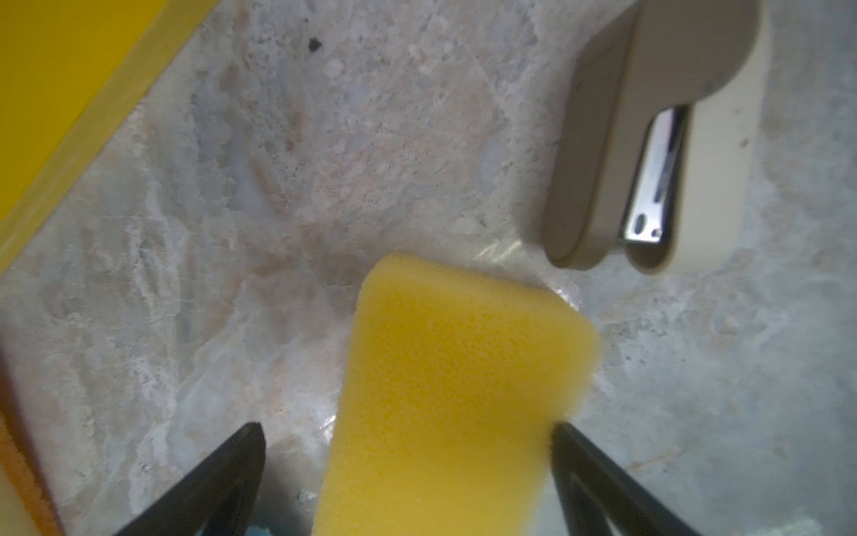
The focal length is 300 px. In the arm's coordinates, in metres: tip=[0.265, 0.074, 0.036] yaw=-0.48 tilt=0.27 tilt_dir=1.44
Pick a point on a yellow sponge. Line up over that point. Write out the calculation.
Yellow sponge: pixel (474, 354)
Where the gripper would land: (402, 439)
Offset right in the image ≈ 0.021 m
Offset up in the image ≈ 0.030 m
Image right, in the arm's axes = (cos(yaw), sin(yaw)) = (cos(-0.48), sin(-0.48)) = (0.887, -0.462)
Image up, in the arm's axes = (-sin(yaw), cos(yaw)) = (0.462, 0.887)
Move = offset right × image right + offset up × image up = 0.021 × (0.887, -0.462) + 0.030 × (0.462, 0.887) = (0.032, 0.017) m
Target = tip + move = (0.265, 0.074) + (0.032, 0.017) = (0.297, 0.091) m
Length of the move = √(0.032² + 0.017²) = 0.036 m
Lined up already (within 0.02 m)? 0.036 ≥ 0.02, so no
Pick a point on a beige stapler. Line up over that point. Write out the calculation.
Beige stapler: pixel (667, 86)
Where the gripper would land: (402, 439)
Offset right in the image ≈ 0.060 m
Offset up in the image ≈ 0.092 m
Image right, in the arm's axes = (cos(yaw), sin(yaw)) = (cos(-0.48), sin(-0.48)) = (0.887, -0.462)
Image up, in the arm's axes = (-sin(yaw), cos(yaw)) = (0.462, 0.887)
Move = offset right × image right + offset up × image up = 0.060 × (0.887, -0.462) + 0.092 × (0.462, 0.887) = (0.096, 0.054) m
Target = tip + move = (0.265, 0.074) + (0.096, 0.054) = (0.361, 0.128) m
Length of the move = √(0.096² + 0.054²) = 0.110 m
Lined up already (within 0.02 m)? 0.110 ≥ 0.02, so no
